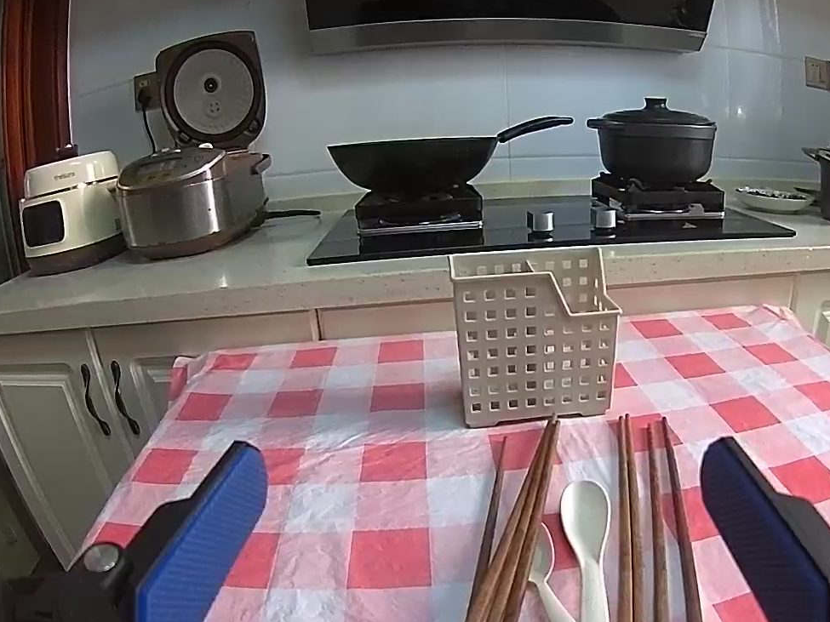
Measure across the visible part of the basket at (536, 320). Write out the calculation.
Real size ≈ 14.3 cm
Edges: (458, 342), (616, 326)
Size in pixels = √((616 - 458)² + (342 - 326)²) = 159 px
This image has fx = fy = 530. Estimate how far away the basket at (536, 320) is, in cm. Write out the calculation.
Distance = focal length × real size / size in pixels = 530 × 14.3 / 159 = 47.7 cm
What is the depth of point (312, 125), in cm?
114.7
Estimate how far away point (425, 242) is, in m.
0.804
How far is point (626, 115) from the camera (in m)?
0.912
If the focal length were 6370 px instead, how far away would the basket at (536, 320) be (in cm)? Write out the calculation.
Distance = focal length × real size / size in pixels = 6370 × 14.3 / 159 = 572.9 cm
